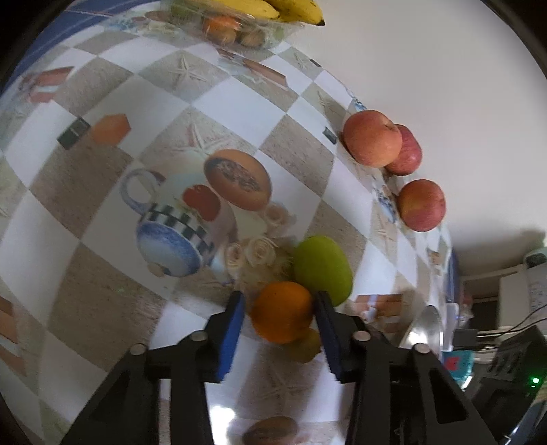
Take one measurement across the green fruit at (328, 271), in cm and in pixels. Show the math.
Actual span ≈ 4.6 cm
Opposite edges: (296, 247), (352, 288)
Span in the image = sqrt((352 - 296)^2 + (288 - 247)^2) = 69 px
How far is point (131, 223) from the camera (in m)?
0.099
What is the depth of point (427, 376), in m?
0.048
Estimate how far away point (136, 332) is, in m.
0.090
